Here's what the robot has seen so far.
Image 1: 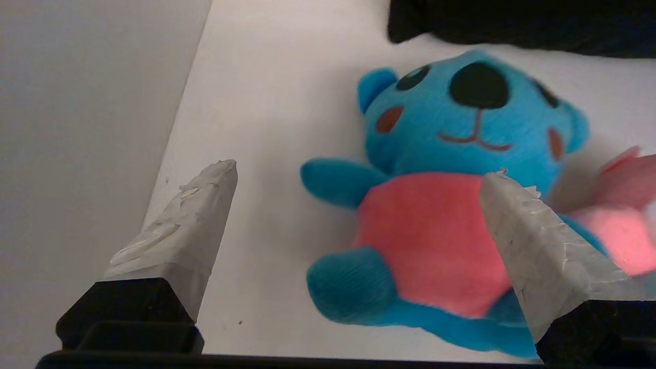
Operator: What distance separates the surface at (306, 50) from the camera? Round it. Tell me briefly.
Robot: Its depth is about 13 inches.
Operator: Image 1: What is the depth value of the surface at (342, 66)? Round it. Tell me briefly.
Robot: Estimated at 12 inches.
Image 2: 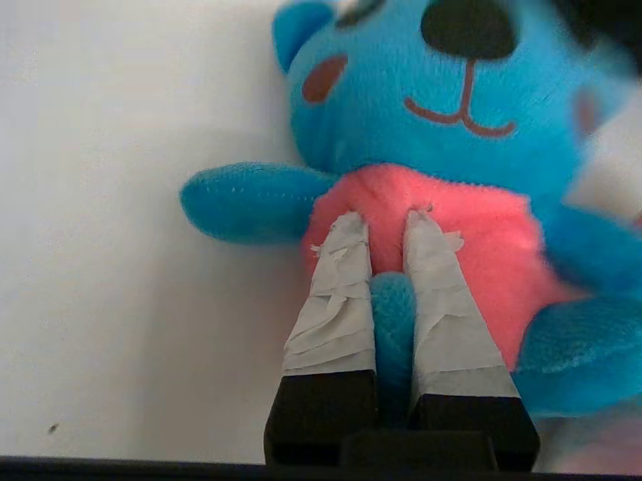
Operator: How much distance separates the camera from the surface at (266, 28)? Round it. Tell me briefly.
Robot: The depth is 10 inches.
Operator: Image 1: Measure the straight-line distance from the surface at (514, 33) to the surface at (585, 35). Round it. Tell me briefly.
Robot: Around 3 inches, point to point.
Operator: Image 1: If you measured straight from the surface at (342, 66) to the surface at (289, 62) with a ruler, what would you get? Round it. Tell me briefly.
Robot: The distance is about 2 inches.
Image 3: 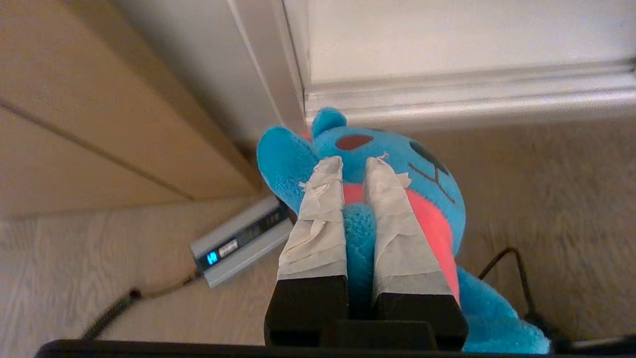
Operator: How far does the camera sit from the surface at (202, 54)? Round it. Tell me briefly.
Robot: Around 18 inches.
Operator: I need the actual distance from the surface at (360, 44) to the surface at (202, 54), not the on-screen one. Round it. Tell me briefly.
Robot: The distance is about 17 inches.
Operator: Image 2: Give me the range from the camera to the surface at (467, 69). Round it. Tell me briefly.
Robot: Roughly 6 inches.
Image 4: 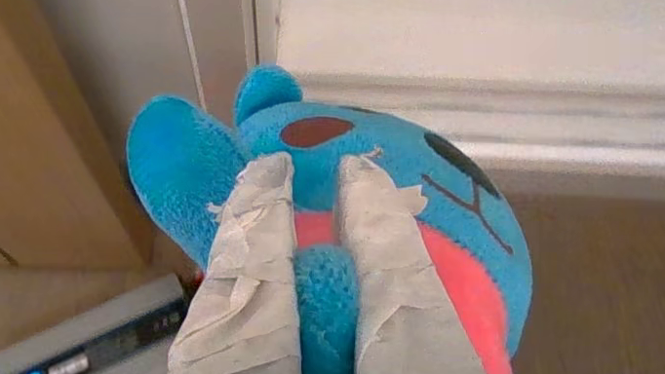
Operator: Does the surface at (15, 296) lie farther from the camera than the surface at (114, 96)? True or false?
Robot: True
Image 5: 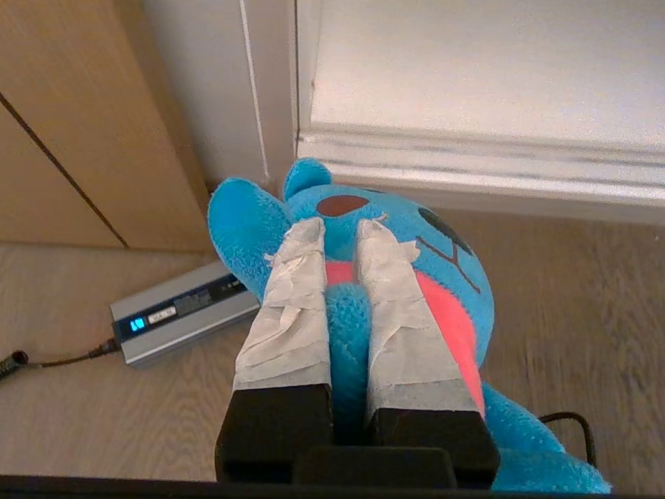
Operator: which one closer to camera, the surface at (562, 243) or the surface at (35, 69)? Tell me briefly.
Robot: The nearer one is the surface at (35, 69).
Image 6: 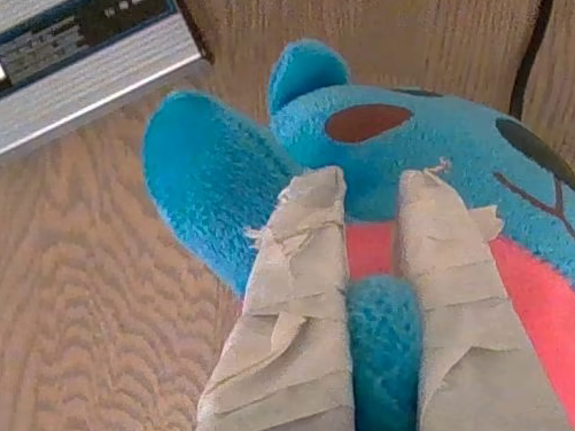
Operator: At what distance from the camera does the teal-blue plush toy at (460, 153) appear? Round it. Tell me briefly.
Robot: Its depth is about 7 inches.
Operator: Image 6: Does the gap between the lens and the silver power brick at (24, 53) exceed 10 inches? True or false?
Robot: True
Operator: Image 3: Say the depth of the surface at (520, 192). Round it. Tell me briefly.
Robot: Roughly 28 inches.
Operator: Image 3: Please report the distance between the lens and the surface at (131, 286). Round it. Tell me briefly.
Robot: Roughly 29 inches from the viewpoint.
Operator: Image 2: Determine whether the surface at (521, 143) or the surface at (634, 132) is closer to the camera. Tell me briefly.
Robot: The surface at (521, 143) is closest.
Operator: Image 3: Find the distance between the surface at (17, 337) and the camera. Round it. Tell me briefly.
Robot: 28 inches from the camera.
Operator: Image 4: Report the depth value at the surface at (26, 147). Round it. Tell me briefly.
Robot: Around 18 inches.
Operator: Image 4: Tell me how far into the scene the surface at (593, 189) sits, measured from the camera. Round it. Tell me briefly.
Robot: It's roughly 31 inches from the lens.
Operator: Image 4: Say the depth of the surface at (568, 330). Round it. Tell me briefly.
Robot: Depth: 29 inches.
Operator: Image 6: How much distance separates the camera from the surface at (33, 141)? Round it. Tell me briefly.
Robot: 20 inches or so.
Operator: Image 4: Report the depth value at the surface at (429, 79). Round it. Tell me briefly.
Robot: 31 inches from the camera.
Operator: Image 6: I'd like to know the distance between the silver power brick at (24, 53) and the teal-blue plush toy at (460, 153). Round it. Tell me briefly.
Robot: The distance is about 15 inches.
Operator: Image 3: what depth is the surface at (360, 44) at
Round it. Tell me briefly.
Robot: The surface at (360, 44) sits about 30 inches away.
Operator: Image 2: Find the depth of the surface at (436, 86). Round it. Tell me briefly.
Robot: Looks like 6 inches.
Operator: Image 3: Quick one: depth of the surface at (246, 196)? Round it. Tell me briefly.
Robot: Approximately 30 inches.
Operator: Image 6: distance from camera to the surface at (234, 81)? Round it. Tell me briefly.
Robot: The depth is 21 inches.
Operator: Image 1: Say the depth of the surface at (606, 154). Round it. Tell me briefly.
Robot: 12 inches or so.
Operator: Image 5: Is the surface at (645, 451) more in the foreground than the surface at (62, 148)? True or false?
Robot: False
